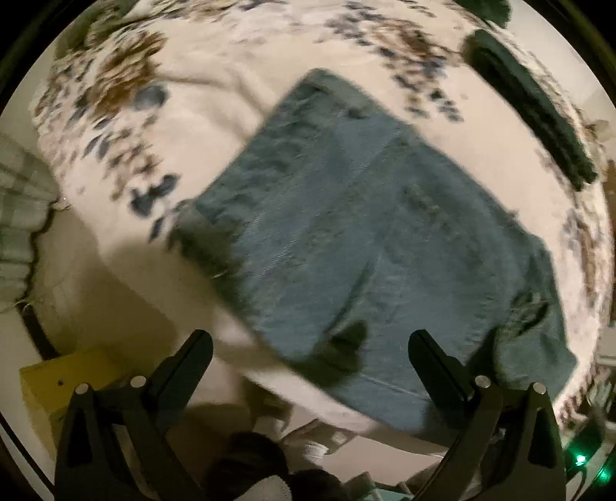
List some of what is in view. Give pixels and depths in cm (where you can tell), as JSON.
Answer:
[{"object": "blue pants", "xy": [347, 216], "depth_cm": 17.0}, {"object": "white bedspread", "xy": [216, 96], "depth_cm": 16.4}, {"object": "dark folded cloth", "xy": [531, 112]}, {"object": "yellow box", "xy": [58, 385]}]

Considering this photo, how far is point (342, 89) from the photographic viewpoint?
16.8 centimetres

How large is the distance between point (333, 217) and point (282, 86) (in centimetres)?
12.8

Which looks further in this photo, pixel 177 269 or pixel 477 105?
pixel 477 105

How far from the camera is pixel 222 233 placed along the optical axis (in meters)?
0.154

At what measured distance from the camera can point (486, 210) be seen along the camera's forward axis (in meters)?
0.178

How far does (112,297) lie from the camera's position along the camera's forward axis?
0.482 feet

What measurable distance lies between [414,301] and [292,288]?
9.7 cm

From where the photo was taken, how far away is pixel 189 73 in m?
0.157

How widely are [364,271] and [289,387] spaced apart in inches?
4.09

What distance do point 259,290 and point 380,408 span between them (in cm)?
13.5

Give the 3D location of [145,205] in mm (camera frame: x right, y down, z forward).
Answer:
(-130, -43, 154)

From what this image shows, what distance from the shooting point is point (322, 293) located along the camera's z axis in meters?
0.162

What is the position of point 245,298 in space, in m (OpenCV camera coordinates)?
(-0.041, 0.026, 0.154)

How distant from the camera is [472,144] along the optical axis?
177mm

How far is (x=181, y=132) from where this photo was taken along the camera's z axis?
0.161 metres
